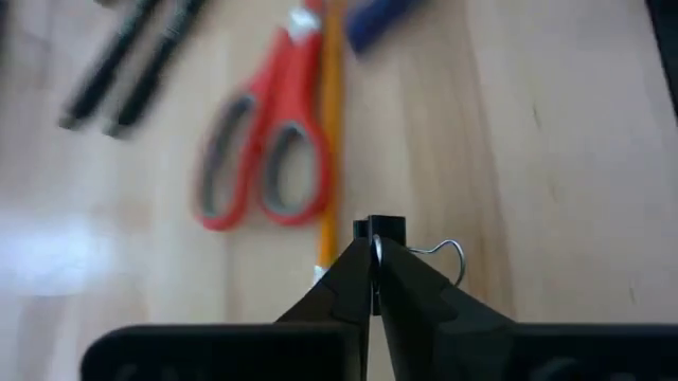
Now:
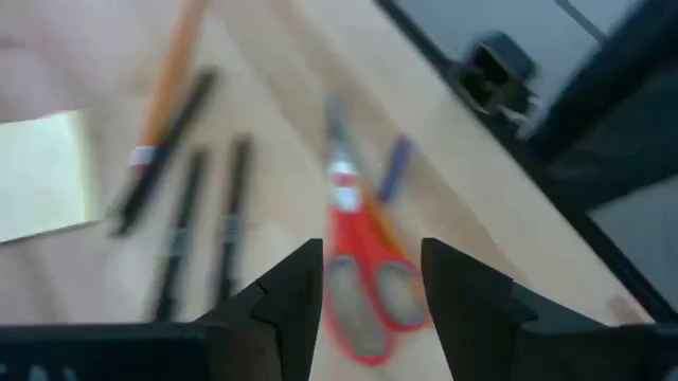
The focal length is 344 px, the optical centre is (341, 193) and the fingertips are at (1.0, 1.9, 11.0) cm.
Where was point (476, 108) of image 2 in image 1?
out of view
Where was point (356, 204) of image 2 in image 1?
[307, 32]
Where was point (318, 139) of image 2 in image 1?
out of view
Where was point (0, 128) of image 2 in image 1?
out of view
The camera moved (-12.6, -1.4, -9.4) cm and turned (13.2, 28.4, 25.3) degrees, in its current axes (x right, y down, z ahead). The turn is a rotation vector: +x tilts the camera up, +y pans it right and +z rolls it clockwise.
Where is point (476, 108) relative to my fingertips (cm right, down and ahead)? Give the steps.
Same point in image 1: out of view, so can't triangulate
Depth: about 28.3 cm
Right of the camera = (x - centre x) * depth / focal length = (476 - 341) * 28.3 / 344 = 11.1 cm
Down from the camera = (y - centre y) * depth / focal length = (108 - 193) * 28.3 / 344 = -7.0 cm
Offset = (right, down, depth) - fingertips = (11.1, -7.0, 28.3) - (1.0, 1.9, 11.0) = (10.1, -8.9, 17.3) cm
Between the fingers? no
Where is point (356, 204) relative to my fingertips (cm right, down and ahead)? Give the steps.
Same point in image 1: (307, 32)
Lens distortion: small
Without the rotation = (307, 32) rotated by (-13.2, -28.4, -25.3) degrees = (60, 169)
Parallax in x = 60 - 356 = -296 px
Pixels from centre = 60 - 341 = -281 px
Depth = (focal length * move right - pixels from centre * move ahead) / parallax = (344 * (-12.6) - (-281) * (-9.4)) / (-296) = (-4334.4 - 2641.4) / (-296) = -6975.8 / (-296) = 23.6 cm
Right of the camera = (x - centre x) * depth / focal length = (356 - 341) * 23.6 / 344 = 1.0 cm
Down from the camera = (y - centre y) * depth / focal length = (204 - 193) * 23.6 / 344 = 0.8 cm
Offset = (right, down, depth) - fingertips = (1.0, 0.8, 23.6) - (1.0, 1.9, 11.0) = (0.0, -1.1, 12.6) cm
Between the fingers? no
